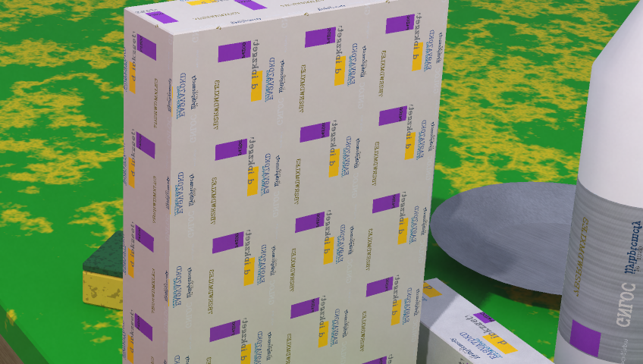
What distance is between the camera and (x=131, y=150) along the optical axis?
2.991ft

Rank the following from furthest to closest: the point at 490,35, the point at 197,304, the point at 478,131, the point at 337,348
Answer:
the point at 490,35, the point at 478,131, the point at 337,348, the point at 197,304

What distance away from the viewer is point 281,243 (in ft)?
3.10

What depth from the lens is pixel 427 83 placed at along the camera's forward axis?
97.1cm

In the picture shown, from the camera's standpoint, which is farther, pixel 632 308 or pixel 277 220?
pixel 632 308

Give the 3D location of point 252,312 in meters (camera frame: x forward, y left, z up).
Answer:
(0.952, 0.043, -0.081)

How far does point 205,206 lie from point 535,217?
50.5 cm

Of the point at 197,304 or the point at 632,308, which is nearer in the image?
the point at 197,304

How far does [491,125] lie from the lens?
155.7cm

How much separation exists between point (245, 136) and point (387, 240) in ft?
0.48

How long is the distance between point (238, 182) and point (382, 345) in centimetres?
18.8

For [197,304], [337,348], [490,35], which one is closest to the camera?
[197,304]

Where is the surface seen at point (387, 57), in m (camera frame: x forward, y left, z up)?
(0.944, -0.041, 0.077)

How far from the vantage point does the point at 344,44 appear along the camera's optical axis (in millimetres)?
920

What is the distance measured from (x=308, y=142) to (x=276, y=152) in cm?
2.4

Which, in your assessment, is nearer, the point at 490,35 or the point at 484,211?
the point at 484,211

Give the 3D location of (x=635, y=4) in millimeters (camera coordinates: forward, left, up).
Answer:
(1994, -407, 230)

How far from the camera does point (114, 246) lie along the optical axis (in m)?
1.17

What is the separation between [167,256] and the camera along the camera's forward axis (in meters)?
0.90

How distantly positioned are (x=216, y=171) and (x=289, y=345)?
5.70 inches

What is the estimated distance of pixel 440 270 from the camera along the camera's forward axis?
4.082 ft

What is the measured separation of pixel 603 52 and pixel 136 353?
0.36 meters

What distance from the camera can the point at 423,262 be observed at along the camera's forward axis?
102.7cm
